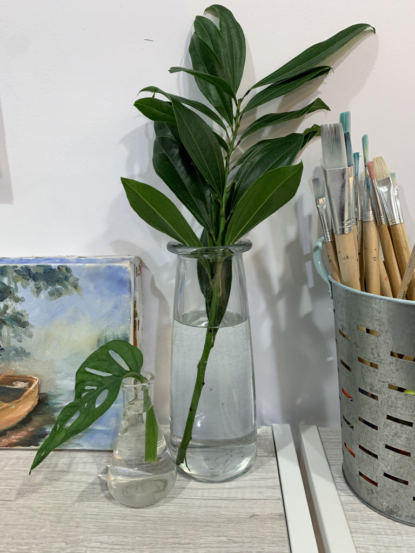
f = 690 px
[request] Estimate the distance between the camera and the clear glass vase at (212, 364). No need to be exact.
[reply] roughly 0.70 m
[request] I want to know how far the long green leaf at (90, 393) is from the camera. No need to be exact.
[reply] roughly 0.68 m
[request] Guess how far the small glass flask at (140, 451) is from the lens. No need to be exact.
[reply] roughly 0.68 m
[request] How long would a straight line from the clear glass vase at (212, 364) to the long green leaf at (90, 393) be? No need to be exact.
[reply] roughly 0.13 m
